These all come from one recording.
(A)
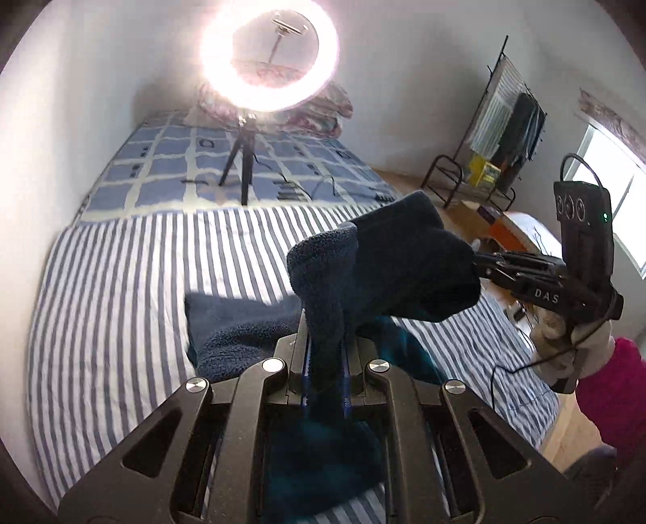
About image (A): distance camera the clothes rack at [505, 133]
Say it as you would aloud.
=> One thousand six hundred ninety-five millimetres
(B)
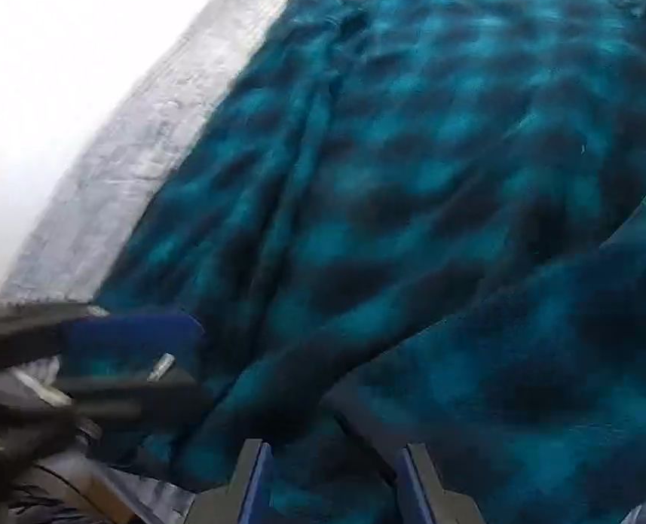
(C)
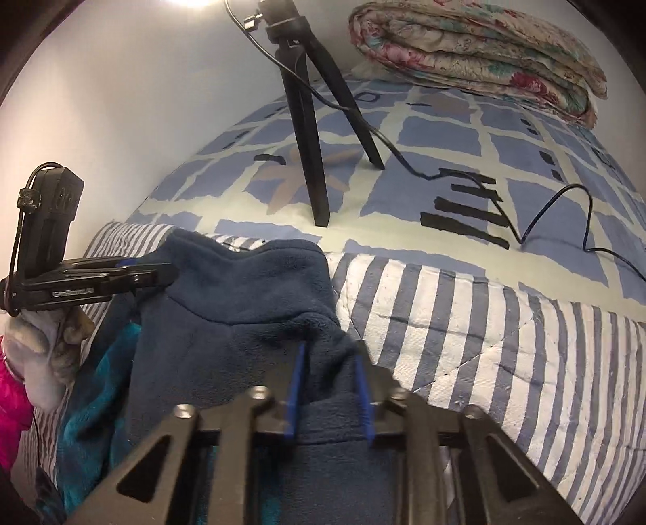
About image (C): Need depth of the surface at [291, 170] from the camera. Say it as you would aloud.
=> Two hundred seventy-one millimetres
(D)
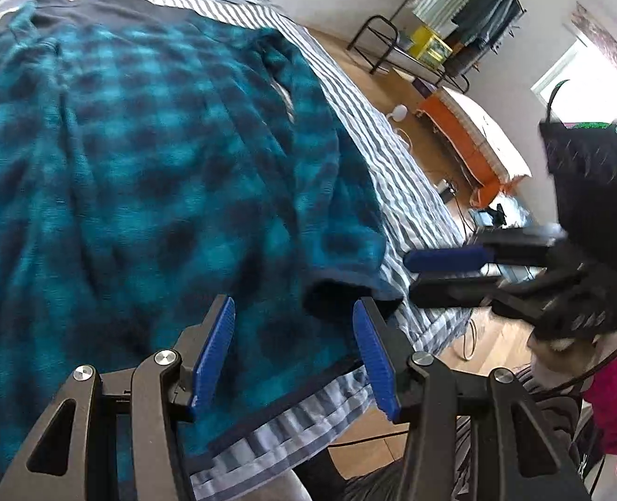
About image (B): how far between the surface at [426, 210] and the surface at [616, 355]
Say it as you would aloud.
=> One hundred forty-three millimetres
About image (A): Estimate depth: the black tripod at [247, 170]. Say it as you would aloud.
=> Five hundred thirty millimetres
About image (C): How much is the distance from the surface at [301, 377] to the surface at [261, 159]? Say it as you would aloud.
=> Three hundred seventeen millimetres
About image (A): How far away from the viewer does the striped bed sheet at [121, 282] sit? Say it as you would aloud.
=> Two hundred ninety millimetres
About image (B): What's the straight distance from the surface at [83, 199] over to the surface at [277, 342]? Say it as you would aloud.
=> Four hundred twenty millimetres
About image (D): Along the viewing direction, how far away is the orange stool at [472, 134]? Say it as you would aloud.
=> One thousand four hundred thirty-seven millimetres
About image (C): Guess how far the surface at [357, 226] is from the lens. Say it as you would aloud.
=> Two hundred millimetres
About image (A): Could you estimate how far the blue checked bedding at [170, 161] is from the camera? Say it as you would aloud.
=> Five hundred ninety-seven millimetres
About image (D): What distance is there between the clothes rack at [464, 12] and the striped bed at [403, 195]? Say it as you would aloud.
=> Two thousand three hundred twenty-nine millimetres
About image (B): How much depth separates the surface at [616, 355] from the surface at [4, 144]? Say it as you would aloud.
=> Three hundred sixty-four millimetres
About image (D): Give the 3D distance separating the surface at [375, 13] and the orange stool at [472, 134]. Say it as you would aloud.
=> One thousand two hundred twenty-nine millimetres
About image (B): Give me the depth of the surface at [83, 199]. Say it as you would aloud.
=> Five hundred forty-three millimetres
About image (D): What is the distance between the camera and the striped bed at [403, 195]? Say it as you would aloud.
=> Four hundred seventeen millimetres
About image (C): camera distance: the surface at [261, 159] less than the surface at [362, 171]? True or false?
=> False
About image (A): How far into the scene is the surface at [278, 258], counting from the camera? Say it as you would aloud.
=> Four hundred forty-two millimetres
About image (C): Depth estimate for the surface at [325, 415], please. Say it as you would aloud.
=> Ninety-five millimetres
